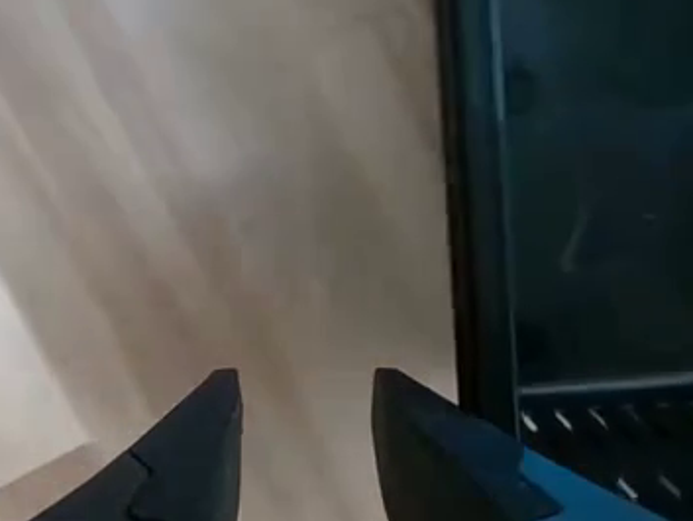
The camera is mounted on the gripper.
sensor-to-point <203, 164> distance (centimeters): 14.8
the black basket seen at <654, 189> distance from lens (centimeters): 15.9
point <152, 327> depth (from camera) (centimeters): 14.8
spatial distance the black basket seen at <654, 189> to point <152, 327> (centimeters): 12.1
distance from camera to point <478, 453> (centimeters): 7.6
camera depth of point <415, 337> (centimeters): 15.4
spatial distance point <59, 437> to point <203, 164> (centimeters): 7.5
